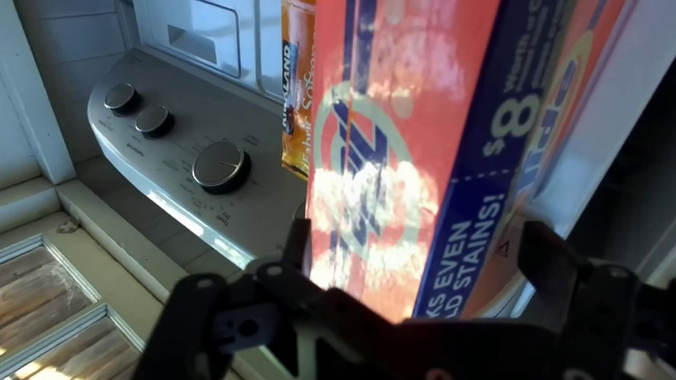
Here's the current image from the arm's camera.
Less than 40 centimetres between the lens and the spot at pixel [58, 170]? True or false? false
is the camera less than 8.2 centimetres away from the spot at pixel [465, 273]
True or false? false
Estimate depth: the spot at pixel [601, 164]. A rough figure will do. Write numbers in words. thirty-two centimetres
